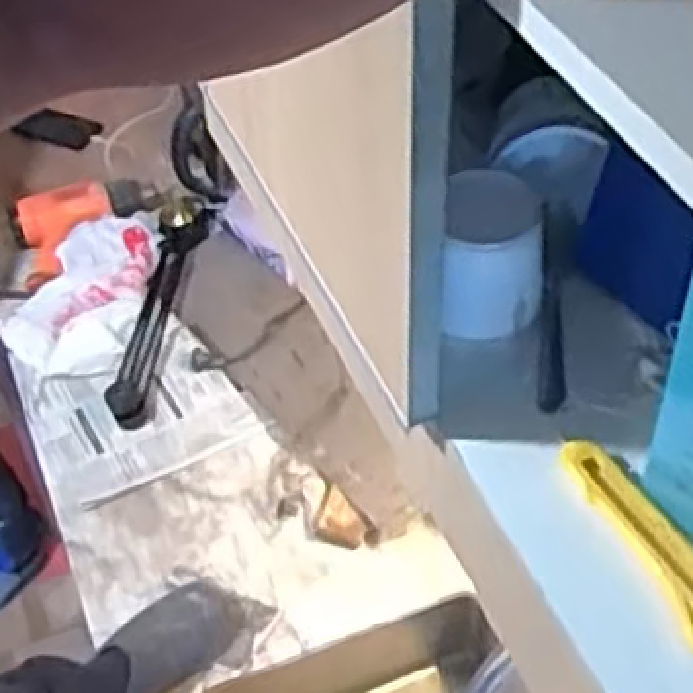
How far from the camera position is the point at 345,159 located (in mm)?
1436

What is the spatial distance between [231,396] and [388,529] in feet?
1.077

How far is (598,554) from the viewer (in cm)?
65.0

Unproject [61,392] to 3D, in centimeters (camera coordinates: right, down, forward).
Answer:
(-41.4, 6.7, 164.2)

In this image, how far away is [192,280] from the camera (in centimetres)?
175.7

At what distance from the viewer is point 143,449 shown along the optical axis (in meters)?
1.587

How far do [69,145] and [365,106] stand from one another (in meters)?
0.836

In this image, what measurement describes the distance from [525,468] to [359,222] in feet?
2.728

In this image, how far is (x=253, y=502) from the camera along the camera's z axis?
60.05 inches

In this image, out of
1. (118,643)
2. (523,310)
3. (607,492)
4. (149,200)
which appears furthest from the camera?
(149,200)

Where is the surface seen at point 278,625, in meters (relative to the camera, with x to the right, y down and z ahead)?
(-0.084, 0.345, 1.406)

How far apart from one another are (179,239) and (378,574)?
66.3 centimetres

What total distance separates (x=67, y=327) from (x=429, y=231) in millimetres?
1129

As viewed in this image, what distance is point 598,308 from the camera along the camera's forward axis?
794 millimetres

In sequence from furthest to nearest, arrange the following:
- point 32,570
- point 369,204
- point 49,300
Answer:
point 32,570
point 49,300
point 369,204

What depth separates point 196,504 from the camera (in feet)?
5.031

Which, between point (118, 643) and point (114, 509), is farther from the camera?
point (114, 509)

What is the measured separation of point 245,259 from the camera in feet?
5.771

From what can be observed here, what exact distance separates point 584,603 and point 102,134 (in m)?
1.591

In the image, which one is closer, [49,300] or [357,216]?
[357,216]

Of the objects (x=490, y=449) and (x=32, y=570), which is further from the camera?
(x=32, y=570)

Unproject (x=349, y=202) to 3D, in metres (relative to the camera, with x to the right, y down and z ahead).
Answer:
(0.003, -0.185, 1.469)

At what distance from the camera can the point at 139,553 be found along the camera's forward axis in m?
1.482
